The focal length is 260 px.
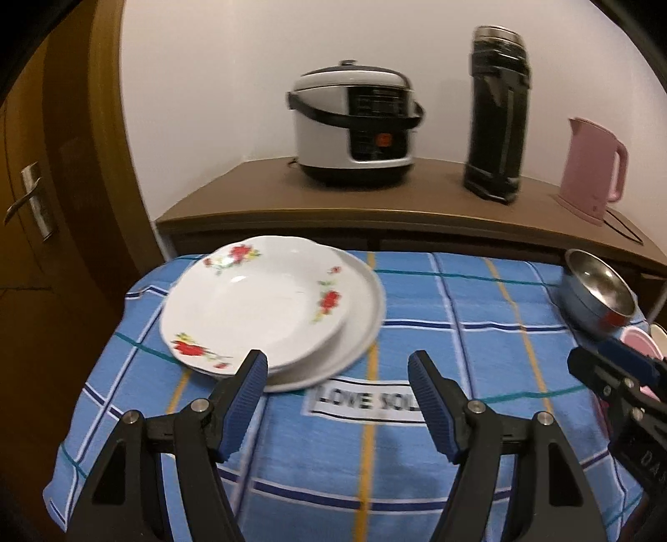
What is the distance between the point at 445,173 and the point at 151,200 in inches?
22.98

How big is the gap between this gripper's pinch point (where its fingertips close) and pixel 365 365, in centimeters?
7.9

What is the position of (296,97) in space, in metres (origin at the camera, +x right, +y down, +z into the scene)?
(-0.061, -0.293, 0.313)

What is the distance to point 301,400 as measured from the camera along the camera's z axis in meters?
0.176

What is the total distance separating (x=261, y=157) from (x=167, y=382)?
2.163 feet

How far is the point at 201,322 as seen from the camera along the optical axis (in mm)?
222

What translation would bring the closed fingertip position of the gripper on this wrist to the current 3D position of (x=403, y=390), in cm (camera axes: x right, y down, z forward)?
(5.1, 4.3, 4.8)

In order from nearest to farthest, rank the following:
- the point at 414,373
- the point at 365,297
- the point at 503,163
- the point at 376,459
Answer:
the point at 414,373 → the point at 376,459 → the point at 365,297 → the point at 503,163

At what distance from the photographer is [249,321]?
232 mm

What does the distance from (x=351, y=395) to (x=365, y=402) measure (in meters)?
0.012

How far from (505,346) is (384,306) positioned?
0.413ft

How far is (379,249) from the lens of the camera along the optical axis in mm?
358

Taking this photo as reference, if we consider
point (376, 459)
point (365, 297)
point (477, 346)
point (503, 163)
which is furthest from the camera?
point (503, 163)

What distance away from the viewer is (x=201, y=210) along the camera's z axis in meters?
0.364

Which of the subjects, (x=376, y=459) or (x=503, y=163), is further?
(x=503, y=163)

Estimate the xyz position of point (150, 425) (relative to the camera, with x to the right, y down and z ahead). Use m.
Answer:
(-0.064, 0.048, 0.062)

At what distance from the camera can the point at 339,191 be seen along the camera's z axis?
0.378 m

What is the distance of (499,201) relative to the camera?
358mm

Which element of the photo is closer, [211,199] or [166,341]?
[166,341]

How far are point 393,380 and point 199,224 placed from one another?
0.357m

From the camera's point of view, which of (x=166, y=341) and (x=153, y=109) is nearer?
(x=166, y=341)

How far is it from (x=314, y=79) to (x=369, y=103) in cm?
9.1

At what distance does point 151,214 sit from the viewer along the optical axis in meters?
0.347

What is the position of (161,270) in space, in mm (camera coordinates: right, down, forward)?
(-253, -24, 310)

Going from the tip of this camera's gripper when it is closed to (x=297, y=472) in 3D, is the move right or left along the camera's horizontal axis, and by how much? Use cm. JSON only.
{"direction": "left", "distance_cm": 2.5}

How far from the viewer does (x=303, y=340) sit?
0.190 m

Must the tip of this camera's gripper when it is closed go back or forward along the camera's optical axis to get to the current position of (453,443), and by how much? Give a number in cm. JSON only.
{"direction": "back", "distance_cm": 6.9}
